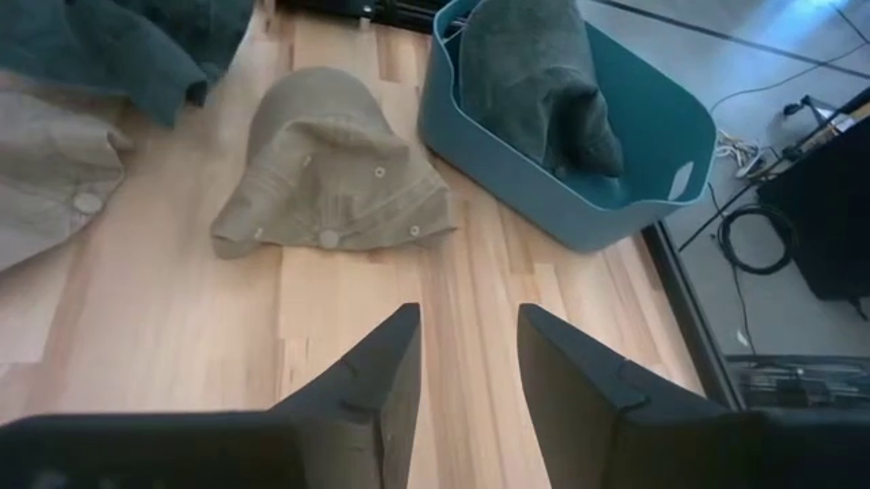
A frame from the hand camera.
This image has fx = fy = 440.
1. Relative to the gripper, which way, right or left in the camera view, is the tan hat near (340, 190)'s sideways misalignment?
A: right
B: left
B
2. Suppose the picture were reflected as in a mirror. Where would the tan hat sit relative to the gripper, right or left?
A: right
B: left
A
